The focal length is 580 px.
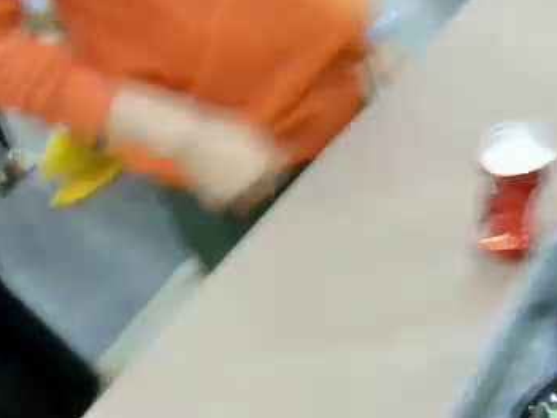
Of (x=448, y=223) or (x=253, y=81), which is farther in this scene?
(x=253, y=81)

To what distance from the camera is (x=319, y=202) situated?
2.032 ft

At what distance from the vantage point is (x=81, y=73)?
548 millimetres

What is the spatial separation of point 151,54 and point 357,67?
26.8cm

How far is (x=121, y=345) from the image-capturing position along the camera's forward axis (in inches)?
68.52

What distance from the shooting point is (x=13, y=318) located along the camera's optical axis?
1.236 meters

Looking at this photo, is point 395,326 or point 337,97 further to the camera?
point 337,97

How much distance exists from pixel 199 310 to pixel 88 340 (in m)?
1.411

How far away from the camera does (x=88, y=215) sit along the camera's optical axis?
236.0 centimetres

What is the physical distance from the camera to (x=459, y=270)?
491 millimetres

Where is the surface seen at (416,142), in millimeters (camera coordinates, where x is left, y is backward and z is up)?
(-158, -647, 79)

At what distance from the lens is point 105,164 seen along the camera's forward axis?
2325mm

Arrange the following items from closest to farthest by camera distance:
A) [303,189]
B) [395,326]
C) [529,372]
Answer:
[529,372] < [395,326] < [303,189]

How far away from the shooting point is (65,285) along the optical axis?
2055 mm

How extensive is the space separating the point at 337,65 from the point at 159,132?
0.250 m

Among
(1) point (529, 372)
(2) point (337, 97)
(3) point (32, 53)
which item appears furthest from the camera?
(2) point (337, 97)

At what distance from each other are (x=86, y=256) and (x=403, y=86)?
170.4 cm

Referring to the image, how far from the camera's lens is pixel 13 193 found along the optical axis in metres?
2.801

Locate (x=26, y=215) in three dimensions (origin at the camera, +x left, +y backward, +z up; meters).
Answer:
(1.200, -2.566, -0.006)

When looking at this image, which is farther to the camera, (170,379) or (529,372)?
(170,379)

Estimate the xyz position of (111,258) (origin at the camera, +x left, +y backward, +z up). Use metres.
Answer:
(0.621, -2.078, -0.175)

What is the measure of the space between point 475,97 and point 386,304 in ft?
1.079

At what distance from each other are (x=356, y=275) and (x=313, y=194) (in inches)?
5.36
